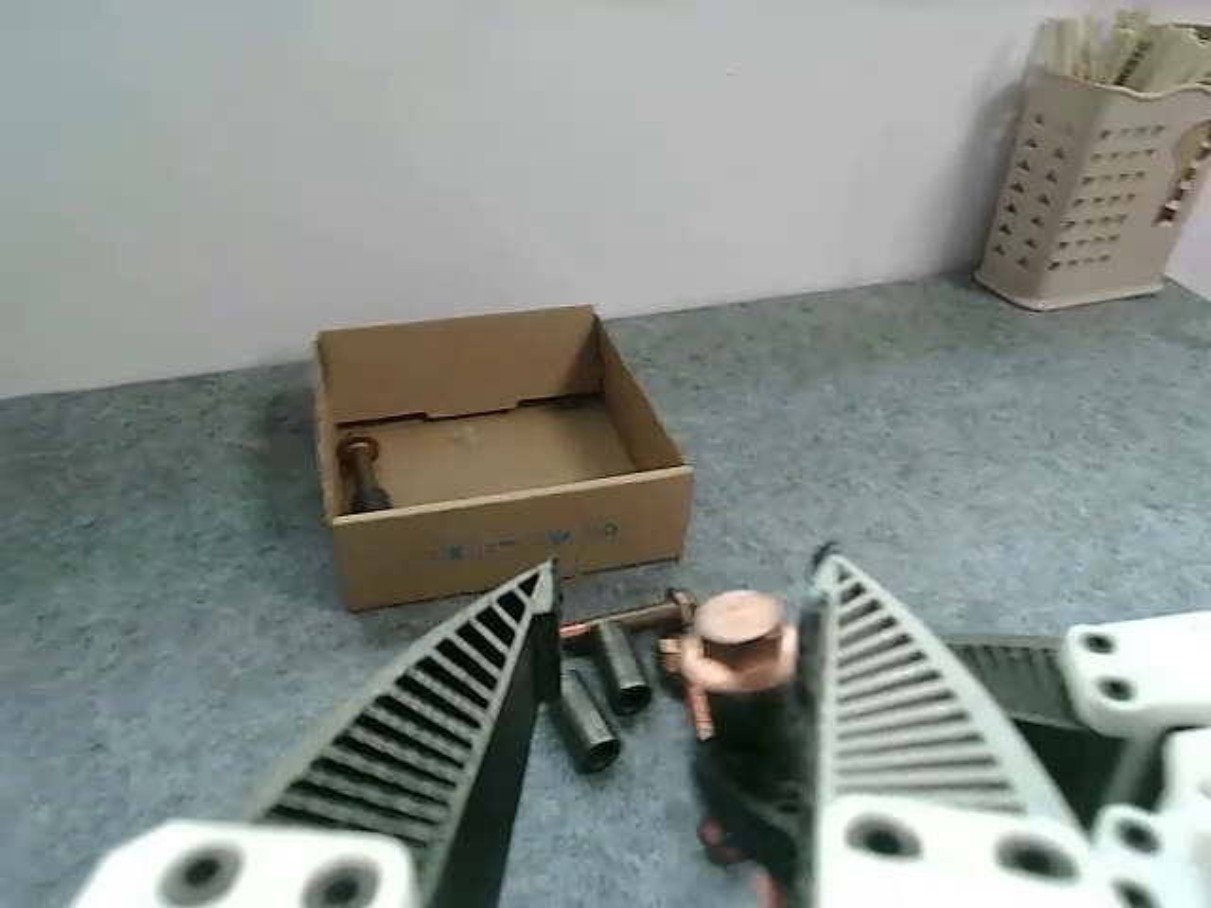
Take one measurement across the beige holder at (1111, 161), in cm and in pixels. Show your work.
True size ≈ 15.8 cm
Opposite edges: (1069, 306), (1131, 89)
Size in pixels = √((1131 − 1069)² + (306 − 89)²) = 226 px
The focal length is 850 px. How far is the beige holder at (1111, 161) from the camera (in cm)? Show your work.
Depth = focal length × true size ÷ size in pixels = 850 × 15.8 ÷ 226 = 59.4 cm
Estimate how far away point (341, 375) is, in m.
0.450
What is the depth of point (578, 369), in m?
0.484
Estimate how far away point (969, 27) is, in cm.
56.0
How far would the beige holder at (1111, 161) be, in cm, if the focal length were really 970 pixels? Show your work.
Depth = focal length × true size ÷ size in pixels = 970 × 15.8 ÷ 226 = 67.8 cm
